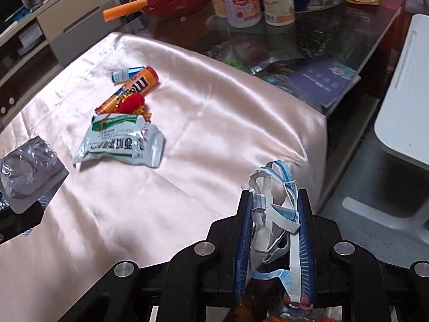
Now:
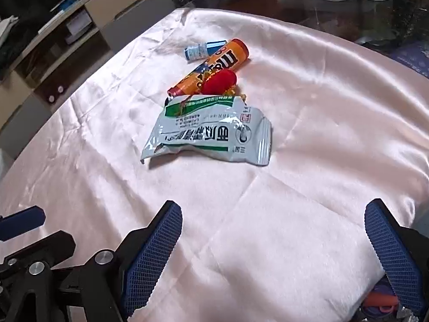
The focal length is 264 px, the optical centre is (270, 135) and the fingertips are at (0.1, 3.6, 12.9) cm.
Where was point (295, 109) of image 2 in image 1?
[184, 124]
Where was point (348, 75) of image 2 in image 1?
[227, 97]
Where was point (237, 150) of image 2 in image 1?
[138, 156]
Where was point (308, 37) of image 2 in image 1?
[203, 65]
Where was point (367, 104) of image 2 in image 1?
[237, 120]
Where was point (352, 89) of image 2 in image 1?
[229, 108]
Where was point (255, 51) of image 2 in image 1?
[164, 76]
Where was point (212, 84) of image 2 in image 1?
[125, 105]
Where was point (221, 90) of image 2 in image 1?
[131, 110]
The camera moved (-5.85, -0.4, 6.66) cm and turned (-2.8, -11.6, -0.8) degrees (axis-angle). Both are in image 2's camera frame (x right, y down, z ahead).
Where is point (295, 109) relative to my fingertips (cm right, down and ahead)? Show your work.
Match in image 1: (184, 124)
Lens distortion: too large to triangulate
Estimated depth ≈ 23.1 cm
Right of the camera = (x - centre x) × depth / focal length = (295 - 270) × 23.1 / 264 = 2.2 cm
Down from the camera = (y - centre y) × depth / focal length = (109 - 135) × 23.1 / 264 = -2.3 cm
From the fingertips = (right, down, depth) - fingertips = (2.2, -2.3, 23.1) - (0.1, 3.6, 12.9) = (2.1, -5.9, 10.2) cm
Between the fingers? no
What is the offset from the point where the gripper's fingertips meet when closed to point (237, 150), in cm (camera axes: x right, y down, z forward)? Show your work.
Match in image 1: (138, 156)
Lens distortion: too large to triangulate
Estimated depth ≈ 20.8 cm
Right of the camera = (x - centre x) × depth / focal length = (237 - 270) × 20.8 / 264 = -2.6 cm
Down from the camera = (y - centre y) × depth / focal length = (150 - 135) × 20.8 / 264 = 1.2 cm
From the fingertips = (right, down, depth) - fingertips = (-2.6, 1.2, 20.8) - (0.1, 3.6, 12.9) = (-2.7, -2.4, 7.9) cm
Between the fingers? no
